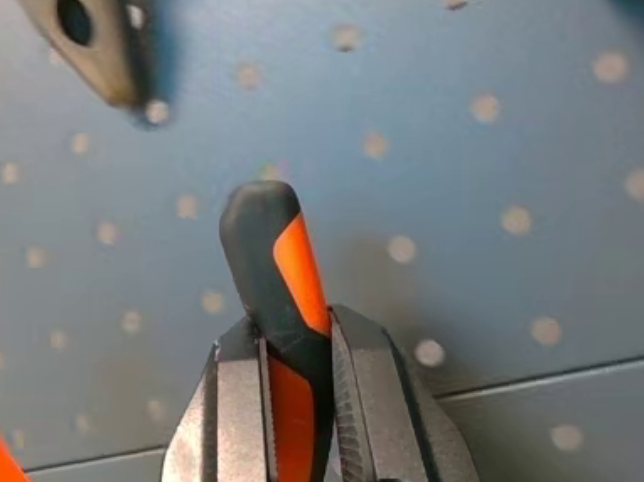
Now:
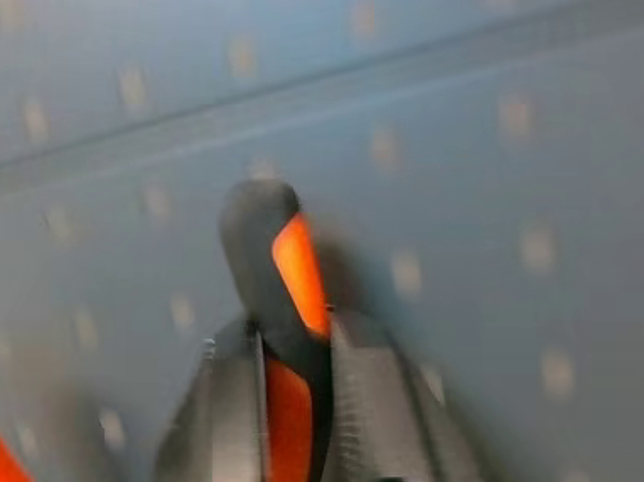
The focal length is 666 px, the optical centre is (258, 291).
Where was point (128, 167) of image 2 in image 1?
[138, 457]
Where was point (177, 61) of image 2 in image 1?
[172, 380]
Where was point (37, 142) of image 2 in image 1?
[67, 432]
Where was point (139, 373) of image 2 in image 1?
out of view
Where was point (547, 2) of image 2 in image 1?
[455, 356]
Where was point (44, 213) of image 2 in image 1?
out of view
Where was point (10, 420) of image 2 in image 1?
out of view
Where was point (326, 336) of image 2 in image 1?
on the gripper
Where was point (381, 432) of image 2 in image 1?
on the gripper
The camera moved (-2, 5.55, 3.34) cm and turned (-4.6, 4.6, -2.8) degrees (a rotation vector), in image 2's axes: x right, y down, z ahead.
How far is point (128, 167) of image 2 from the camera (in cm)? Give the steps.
Same point in image 1: (138, 457)
Lens distortion: small
With the camera's turn undone = (138, 457) rotated by (4.6, -4.6, 2.8) degrees = (78, 396)
Parallax in y = 396 - 167 = 229 px
Pixels from centre = 396 - 291 = 105 px
Depth = (focal length · move down - pixels from centre · move ahead) / parallax = (666 · 5.55 - 105 · 3.34) / 229 = (3696.3 - 350.7) / 229 = 3345.6 / 229 = 14.6 cm
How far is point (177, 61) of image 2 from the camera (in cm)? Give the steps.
Same point in image 1: (172, 380)
Lens distortion: small
With the camera's turn undone = (172, 380) rotated by (4.6, -4.6, 2.8) degrees = (115, 321)
Parallax in y = 321 - 61 = 260 px
Pixels from centre = 321 - 291 = 30 px
Depth = (focal length · move down - pixels from centre · move ahead) / parallax = (666 · 5.55 - 30 · 3.34) / 260 = (3696.3 - 100.2) / 260 = 3596.1 / 260 = 13.8 cm
